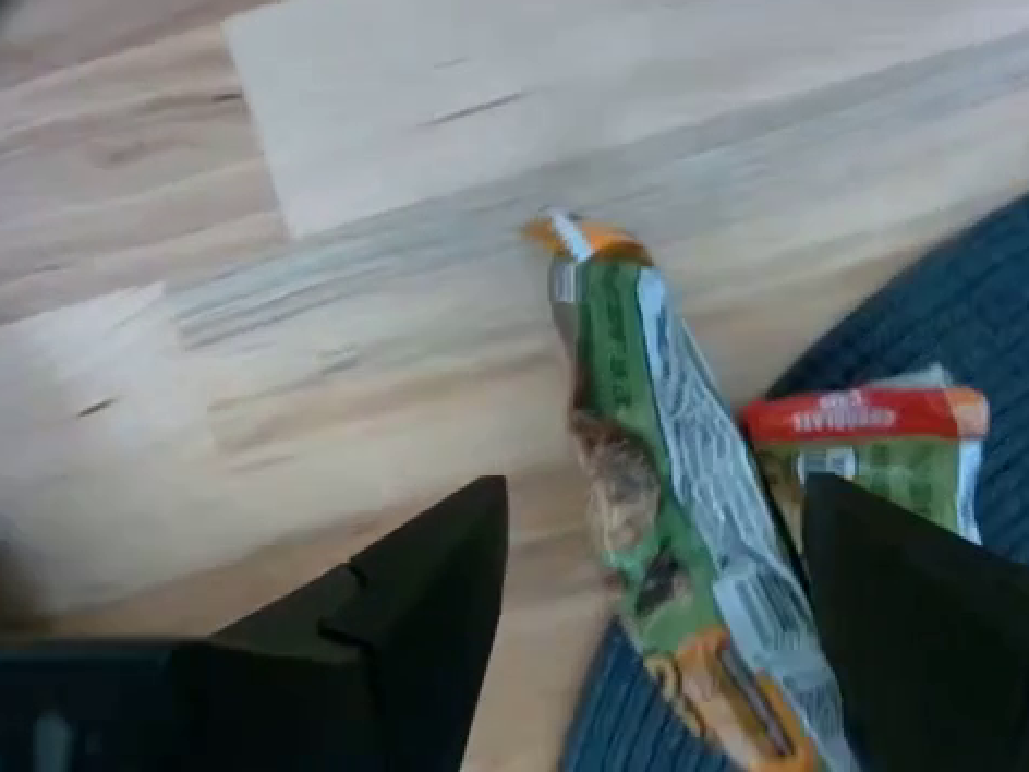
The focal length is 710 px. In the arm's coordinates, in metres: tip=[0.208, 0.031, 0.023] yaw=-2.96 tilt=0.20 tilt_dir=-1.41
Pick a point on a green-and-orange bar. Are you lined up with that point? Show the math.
Green-and-orange bar: at (661, 493)
Where the gripper would land: (653, 479)
Offset right in the image ~ 0.002 m
Offset up in the image ~ -0.002 m
Image right, in the arm's axes = (cos(yaw), sin(yaw)) = (cos(-2.96), sin(-2.96)) = (-0.984, -0.181)
Image up, in the arm's axes = (-sin(yaw), cos(yaw)) = (0.181, -0.984)
Move = offset right * image right + offset up * image up = 0.002 * (-0.984, -0.181) + (-0.002) * (0.181, -0.984) = (-0.002, 0.002) m
Goal = tip + move = (0.208, 0.031) + (-0.002, 0.002) = (0.206, 0.033) m
Distance to move = sqrt((-0.002)**2 + 0.002**2) = 0.003 m
Lined up (within 0.02 m)? 0.003 < 0.02, so yes
